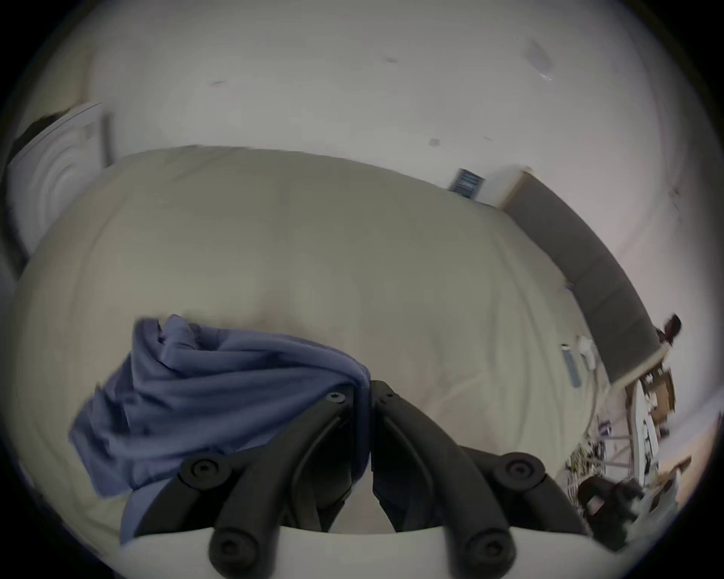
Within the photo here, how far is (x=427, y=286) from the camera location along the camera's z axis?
406mm

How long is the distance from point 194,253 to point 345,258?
0.888ft

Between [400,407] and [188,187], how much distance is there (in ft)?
2.135

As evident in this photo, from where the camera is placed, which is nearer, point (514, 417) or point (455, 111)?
point (514, 417)

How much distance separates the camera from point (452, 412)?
25.4cm

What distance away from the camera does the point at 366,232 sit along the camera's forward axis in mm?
460

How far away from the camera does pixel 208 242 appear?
30.9 cm

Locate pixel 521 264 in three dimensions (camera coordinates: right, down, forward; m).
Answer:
(0.595, -0.096, 0.654)

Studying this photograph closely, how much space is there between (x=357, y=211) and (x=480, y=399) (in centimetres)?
48.2

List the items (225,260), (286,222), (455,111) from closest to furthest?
1. (225,260)
2. (286,222)
3. (455,111)

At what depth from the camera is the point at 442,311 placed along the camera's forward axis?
1.225 feet

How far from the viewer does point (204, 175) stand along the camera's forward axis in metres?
0.454

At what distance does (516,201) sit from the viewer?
33.80 inches

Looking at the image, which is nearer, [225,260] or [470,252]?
[225,260]

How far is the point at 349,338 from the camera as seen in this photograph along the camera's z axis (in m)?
0.284

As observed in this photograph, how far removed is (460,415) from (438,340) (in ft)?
0.408

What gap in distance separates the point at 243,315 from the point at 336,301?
0.136 meters

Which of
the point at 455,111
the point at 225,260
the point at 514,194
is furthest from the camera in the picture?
the point at 514,194

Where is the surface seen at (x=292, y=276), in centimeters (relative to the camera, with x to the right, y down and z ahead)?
(-10.8, -2.1, 32.1)

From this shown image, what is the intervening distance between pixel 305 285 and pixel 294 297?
0.027 m

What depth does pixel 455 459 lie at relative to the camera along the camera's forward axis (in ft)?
0.152

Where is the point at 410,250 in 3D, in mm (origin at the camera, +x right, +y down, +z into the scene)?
(109, -90, 469)

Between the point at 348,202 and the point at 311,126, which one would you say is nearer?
the point at 348,202
